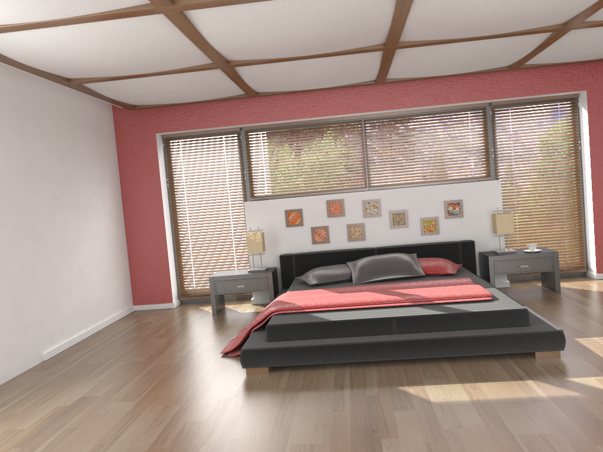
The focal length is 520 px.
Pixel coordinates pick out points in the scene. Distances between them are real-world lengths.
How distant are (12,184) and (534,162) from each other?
5.35 metres

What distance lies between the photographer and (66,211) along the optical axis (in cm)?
503

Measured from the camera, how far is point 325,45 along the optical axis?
393 cm

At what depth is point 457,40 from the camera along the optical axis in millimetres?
4222

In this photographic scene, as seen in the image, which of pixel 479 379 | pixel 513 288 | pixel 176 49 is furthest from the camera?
pixel 513 288

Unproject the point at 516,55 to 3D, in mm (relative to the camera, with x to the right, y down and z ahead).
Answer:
(2010, -1596, 4890)

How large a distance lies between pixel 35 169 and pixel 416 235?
3.91m

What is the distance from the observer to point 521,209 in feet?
19.9

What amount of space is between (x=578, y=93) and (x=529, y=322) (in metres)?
3.55

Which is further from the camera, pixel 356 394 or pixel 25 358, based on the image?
pixel 25 358

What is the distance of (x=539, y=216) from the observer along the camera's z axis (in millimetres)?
6048

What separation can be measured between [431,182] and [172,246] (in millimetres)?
3240

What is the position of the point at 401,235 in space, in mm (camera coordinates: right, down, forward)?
(1139, 104, 5922)

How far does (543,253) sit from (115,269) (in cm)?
466

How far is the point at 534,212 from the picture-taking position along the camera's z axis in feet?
20.0

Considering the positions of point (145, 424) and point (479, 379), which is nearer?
point (145, 424)

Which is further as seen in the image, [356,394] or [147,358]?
[147,358]

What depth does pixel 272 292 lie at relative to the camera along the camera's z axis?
5644mm

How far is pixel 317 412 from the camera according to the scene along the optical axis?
294 cm

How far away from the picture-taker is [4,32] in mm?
3163

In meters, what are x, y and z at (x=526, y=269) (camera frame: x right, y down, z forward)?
(2.32, 0.45, 5.40)

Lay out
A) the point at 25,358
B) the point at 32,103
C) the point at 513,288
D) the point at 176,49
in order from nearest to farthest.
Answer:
the point at 176,49, the point at 25,358, the point at 32,103, the point at 513,288

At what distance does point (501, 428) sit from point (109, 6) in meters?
3.06
